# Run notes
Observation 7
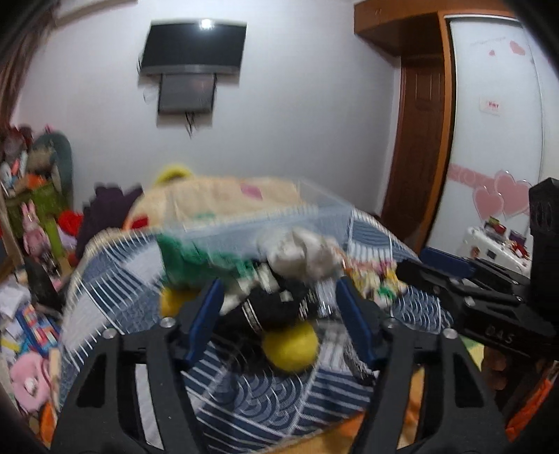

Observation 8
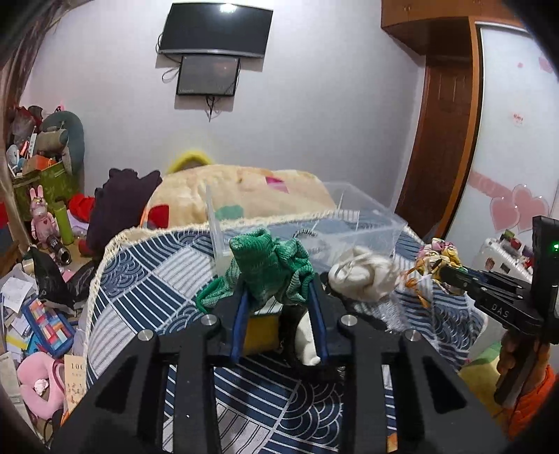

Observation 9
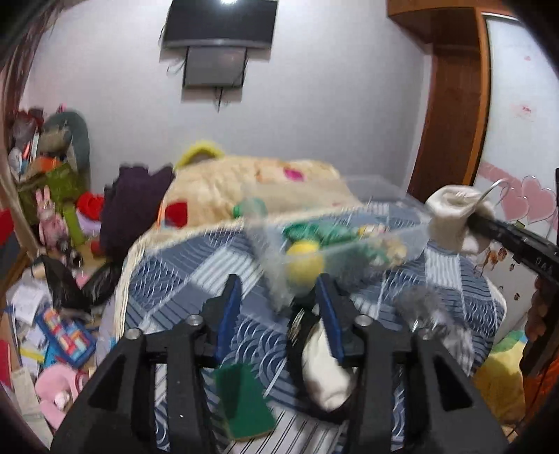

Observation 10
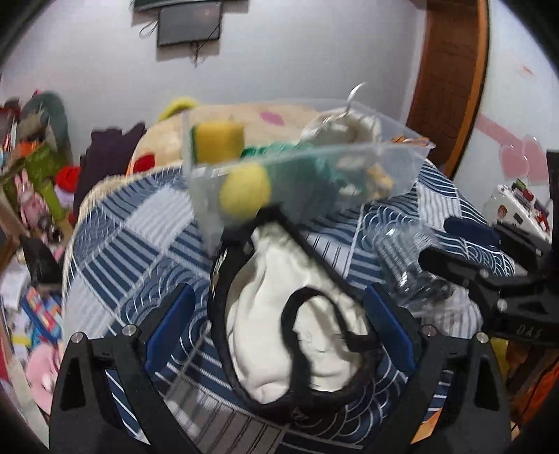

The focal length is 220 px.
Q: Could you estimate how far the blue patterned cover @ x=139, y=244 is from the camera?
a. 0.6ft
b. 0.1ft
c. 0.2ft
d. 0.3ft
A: a
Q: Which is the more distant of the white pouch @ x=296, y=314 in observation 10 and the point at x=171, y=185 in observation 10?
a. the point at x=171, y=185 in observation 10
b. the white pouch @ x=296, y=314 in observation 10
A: a
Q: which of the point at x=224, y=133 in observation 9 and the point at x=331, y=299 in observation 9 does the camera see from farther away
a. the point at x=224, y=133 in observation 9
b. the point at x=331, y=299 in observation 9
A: a
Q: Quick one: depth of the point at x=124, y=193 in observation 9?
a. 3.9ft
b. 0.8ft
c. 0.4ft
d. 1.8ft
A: d
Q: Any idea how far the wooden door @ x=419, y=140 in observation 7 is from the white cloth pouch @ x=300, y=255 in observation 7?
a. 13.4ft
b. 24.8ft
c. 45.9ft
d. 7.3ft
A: d
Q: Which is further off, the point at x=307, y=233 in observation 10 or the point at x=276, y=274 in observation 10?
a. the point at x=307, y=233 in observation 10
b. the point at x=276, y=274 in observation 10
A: a
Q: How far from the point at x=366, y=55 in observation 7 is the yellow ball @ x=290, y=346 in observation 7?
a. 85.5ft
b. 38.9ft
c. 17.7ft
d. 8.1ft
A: d
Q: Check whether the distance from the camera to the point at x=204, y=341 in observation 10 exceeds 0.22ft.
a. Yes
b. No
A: a
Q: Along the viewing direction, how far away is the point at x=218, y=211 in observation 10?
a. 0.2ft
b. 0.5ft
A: b
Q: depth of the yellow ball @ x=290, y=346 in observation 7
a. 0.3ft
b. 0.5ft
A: b
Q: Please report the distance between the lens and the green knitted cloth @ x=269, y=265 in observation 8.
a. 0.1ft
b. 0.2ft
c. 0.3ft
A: c
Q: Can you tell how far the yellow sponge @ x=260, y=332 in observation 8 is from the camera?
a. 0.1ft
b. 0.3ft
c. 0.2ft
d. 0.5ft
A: d
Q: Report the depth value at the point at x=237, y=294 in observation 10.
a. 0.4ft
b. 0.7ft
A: a
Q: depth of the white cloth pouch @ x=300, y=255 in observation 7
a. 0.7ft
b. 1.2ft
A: a
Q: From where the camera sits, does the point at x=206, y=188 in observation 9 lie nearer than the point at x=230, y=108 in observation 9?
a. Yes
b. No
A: a
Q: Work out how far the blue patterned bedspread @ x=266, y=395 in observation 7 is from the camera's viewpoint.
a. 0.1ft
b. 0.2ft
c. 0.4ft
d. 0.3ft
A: c
